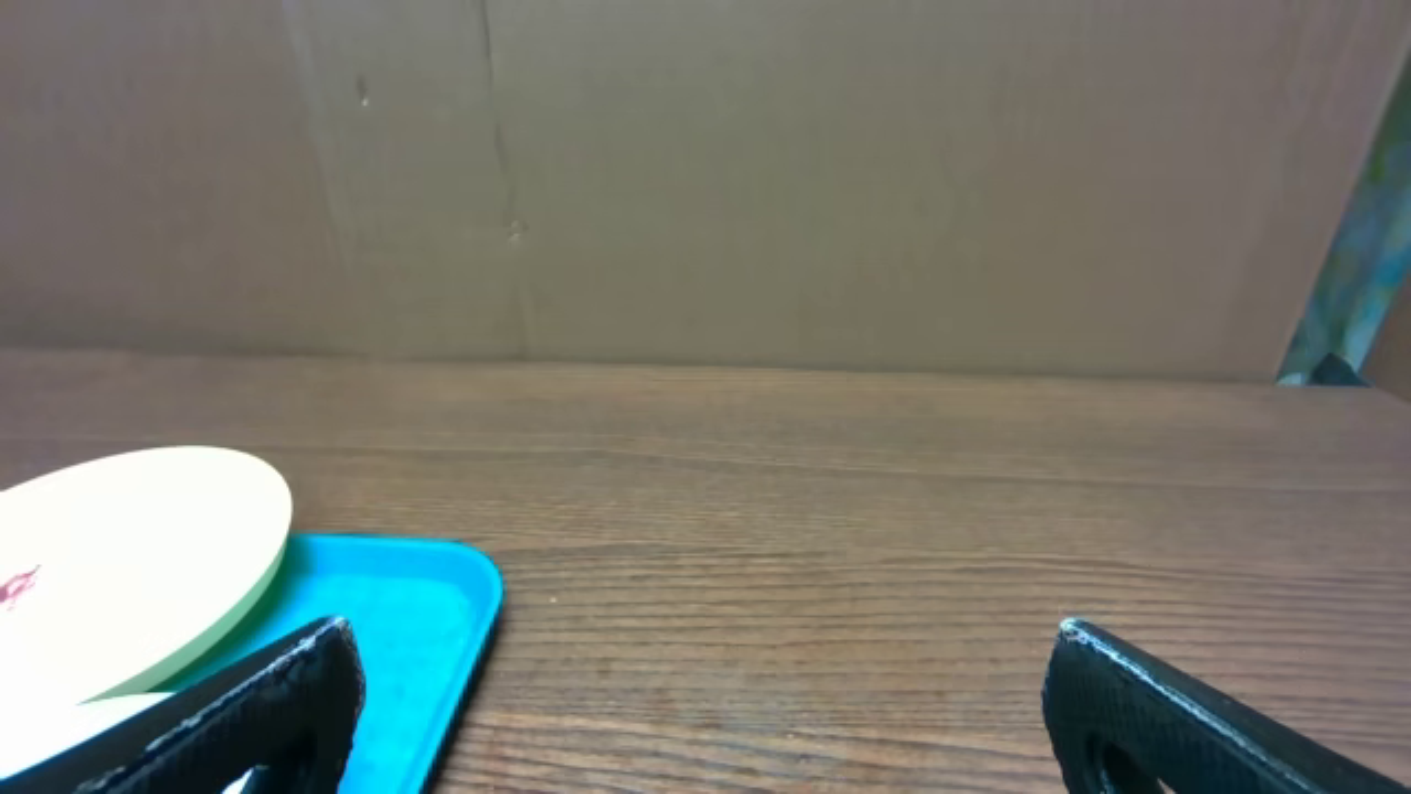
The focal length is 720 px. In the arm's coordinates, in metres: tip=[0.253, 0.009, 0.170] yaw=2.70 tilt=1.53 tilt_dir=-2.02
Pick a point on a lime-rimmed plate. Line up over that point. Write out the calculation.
Lime-rimmed plate: pixel (133, 550)
Where the gripper would land: below the image
Offset right in the image ≈ -0.300 m
Offset up in the image ≈ 0.230 m
Image right, in the arm's axes = (cos(yaw), sin(yaw)) = (cos(2.70), sin(2.70)) = (-0.904, 0.427)
Image up, in the arm's axes = (-sin(yaw), cos(yaw)) = (-0.427, -0.904)
Move = offset right · image right + offset up · image up = -0.300 · (-0.904, 0.427) + 0.230 · (-0.427, -0.904) = (0.173, -0.336) m
New position = tip + move = (0.253, 0.009) + (0.173, -0.336) = (0.426, -0.327) m
Distance to move = √(0.173² + (-0.336)²) = 0.378 m
Lined up to begin with (within 0.02 m)? 0.378 ≥ 0.02, so no
